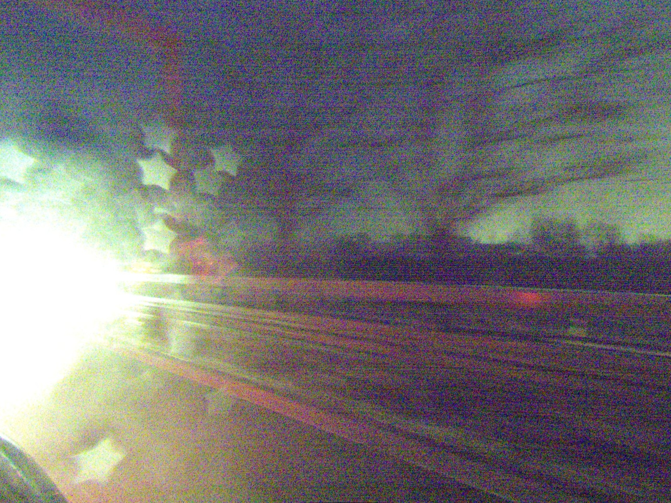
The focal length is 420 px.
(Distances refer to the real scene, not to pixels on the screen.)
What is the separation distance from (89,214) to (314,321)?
12.8 m

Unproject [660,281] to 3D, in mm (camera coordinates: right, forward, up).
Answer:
(2350, 2944, -209)

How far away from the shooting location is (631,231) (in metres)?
11.9

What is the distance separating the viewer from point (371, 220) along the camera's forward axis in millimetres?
13594

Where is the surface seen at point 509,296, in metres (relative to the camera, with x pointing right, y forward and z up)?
(1.53, 3.63, -0.39)

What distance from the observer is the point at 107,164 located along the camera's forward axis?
2419cm

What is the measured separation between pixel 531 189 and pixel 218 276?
722 cm

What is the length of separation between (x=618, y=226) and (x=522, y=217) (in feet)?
9.26

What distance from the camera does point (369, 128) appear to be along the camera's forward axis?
1571mm

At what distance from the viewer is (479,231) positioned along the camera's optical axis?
10030 millimetres

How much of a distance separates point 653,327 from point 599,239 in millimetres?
10574

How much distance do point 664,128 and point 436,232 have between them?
494 cm

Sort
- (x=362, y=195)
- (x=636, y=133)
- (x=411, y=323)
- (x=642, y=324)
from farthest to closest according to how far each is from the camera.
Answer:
(x=411, y=323) → (x=362, y=195) → (x=636, y=133) → (x=642, y=324)

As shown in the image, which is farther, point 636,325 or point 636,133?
point 636,133

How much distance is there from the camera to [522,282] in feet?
11.5

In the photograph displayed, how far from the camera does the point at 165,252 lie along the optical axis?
10282 mm

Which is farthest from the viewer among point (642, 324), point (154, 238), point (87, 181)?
point (87, 181)

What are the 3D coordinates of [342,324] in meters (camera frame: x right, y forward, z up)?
(0.40, 21.72, -3.69)

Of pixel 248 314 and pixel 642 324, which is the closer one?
pixel 642 324

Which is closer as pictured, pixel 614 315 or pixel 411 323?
pixel 614 315

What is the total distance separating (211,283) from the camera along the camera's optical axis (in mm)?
6873

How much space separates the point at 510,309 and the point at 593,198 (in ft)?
33.3

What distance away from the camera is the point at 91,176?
21.1 metres
